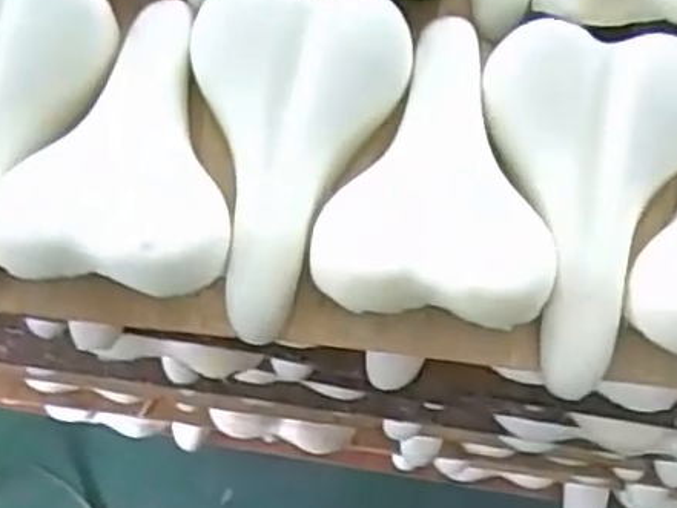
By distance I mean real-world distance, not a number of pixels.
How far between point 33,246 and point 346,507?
2.844 ft

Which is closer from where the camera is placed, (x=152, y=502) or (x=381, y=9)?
(x=381, y=9)

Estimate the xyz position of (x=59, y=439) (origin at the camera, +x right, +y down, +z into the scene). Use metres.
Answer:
(-0.404, 0.269, 1.338)

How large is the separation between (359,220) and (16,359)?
1.446 feet

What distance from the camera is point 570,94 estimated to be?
0.682 m

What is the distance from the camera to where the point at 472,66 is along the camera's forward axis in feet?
2.341

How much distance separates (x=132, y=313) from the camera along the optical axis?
66.2 cm

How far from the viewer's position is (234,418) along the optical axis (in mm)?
1004

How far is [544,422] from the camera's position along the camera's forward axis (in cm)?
83.0

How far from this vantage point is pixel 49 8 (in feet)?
2.252

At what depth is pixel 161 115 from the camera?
26.39 inches

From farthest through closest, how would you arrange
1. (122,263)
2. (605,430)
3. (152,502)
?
(152,502) → (605,430) → (122,263)

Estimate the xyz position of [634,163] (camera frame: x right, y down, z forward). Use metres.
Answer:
(0.206, -0.063, 0.658)

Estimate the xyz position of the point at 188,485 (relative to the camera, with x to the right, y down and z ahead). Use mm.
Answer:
(-219, 337, 1352)

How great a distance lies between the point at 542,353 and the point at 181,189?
0.900 ft

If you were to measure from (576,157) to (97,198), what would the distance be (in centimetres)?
33.6

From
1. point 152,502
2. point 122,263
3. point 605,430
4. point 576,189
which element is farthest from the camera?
point 152,502

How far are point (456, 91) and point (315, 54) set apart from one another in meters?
0.111

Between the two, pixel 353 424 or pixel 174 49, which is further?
pixel 353 424

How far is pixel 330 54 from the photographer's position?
67.5cm

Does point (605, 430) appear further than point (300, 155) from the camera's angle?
Yes

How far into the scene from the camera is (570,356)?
646 mm

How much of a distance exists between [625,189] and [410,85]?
6.83 inches
